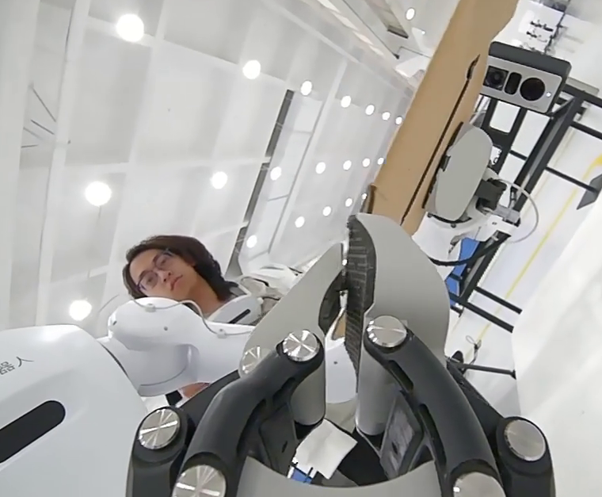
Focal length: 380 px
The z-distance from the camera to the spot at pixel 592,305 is 41 cm.
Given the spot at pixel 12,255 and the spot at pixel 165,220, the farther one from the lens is the spot at pixel 165,220.
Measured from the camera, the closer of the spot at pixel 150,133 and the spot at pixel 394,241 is the spot at pixel 394,241.
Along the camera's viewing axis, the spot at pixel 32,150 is 291 cm out.
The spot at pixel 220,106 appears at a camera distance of 397 cm.
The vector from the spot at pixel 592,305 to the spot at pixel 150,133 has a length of 374 cm.
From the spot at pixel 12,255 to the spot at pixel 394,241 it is 371 cm.
